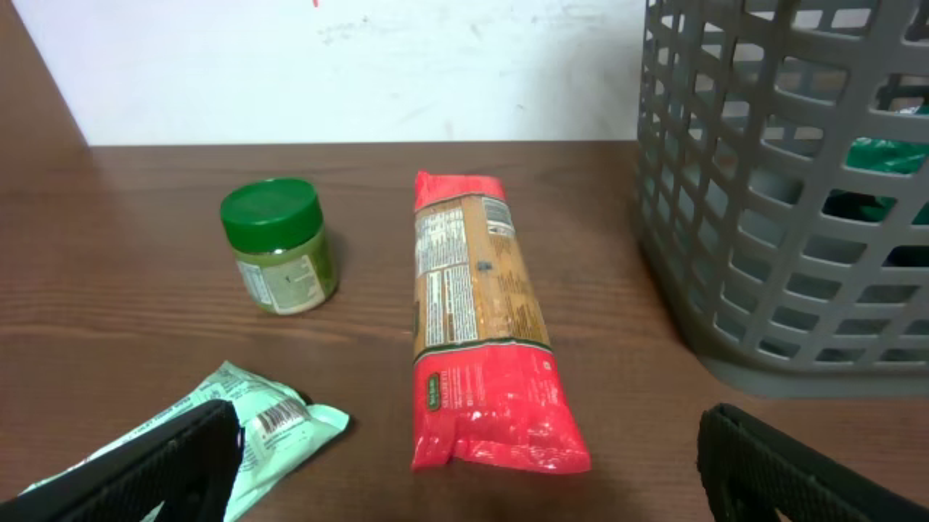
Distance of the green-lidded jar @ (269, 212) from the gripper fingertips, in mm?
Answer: 266 mm
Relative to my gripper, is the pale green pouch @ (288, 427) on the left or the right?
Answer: left
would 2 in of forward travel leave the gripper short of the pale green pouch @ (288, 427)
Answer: yep
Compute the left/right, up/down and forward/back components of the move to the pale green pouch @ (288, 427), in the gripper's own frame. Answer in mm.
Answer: left 91 mm; down 109 mm; forward 107 mm
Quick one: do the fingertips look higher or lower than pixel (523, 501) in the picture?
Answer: higher
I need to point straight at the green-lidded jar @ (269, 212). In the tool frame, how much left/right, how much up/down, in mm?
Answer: left 133 mm; down 37 mm
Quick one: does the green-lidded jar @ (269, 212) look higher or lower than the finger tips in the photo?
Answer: higher
